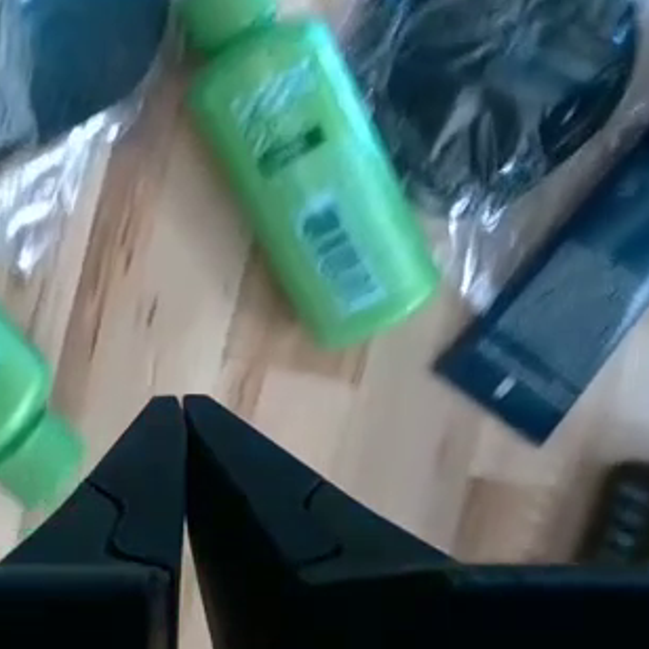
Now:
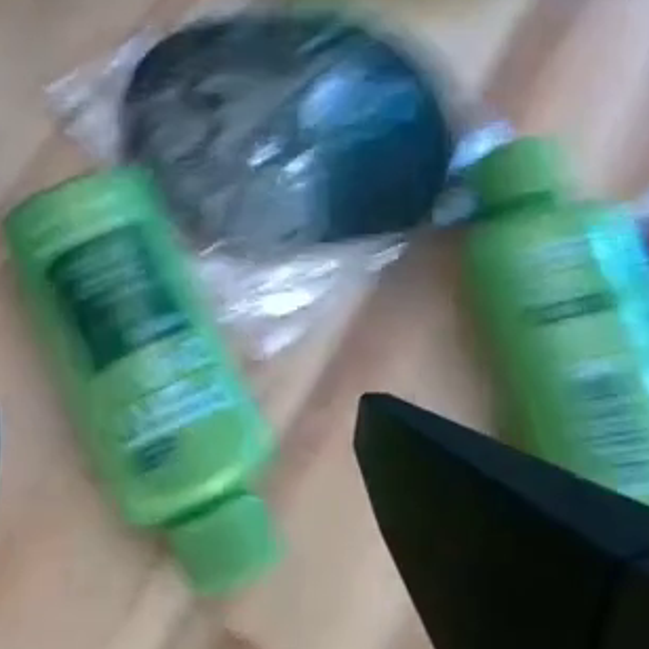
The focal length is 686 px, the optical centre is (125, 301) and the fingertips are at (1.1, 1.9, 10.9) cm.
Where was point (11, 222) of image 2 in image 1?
out of view
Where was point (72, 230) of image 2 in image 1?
out of view
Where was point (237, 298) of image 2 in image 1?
out of view
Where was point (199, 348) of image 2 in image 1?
out of view
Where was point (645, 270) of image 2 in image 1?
[350, 89]
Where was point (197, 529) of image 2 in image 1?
[11, 463]
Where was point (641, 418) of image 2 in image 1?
[358, 240]
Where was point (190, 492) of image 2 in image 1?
out of view
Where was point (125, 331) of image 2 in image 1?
out of view
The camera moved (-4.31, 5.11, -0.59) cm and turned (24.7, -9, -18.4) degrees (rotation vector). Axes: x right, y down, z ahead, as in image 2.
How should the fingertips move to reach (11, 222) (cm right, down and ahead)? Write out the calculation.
Match in image 1: out of view, so can't triangulate
Depth ≈ 16.9 cm
Right of the camera = (x − centre x) × depth ÷ focal length = (11 − 125) × 16.9 ÷ 686 = -2.8 cm
Down from the camera = (y − centre y) × depth ÷ focal length = (222 − 301) × 16.9 ÷ 686 = -1.9 cm
From the fingertips = (right, down, depth) − fingertips = (-2.8, -1.9, 16.9) − (1.1, 1.9, 10.9) = (-3.9, -3.8, 6.0) cm
Would the fingertips close on that exact spot? no
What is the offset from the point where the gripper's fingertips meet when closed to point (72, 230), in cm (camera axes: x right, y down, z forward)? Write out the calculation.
Match in image 1: out of view, so can't triangulate
Depth ≈ 16.3 cm
Right of the camera = (x − centre x) × depth ÷ focal length = (72 − 125) × 16.3 ÷ 686 = -1.3 cm
Down from the camera = (y − centre y) × depth ÷ focal length = (230 − 301) × 16.3 ÷ 686 = -1.7 cm
From the fingertips = (right, down, depth) − fingertips = (-1.3, -1.7, 16.3) − (1.1, 1.9, 10.9) = (-2.4, -3.6, 5.4) cm
Would the fingertips close on that exact spot? no
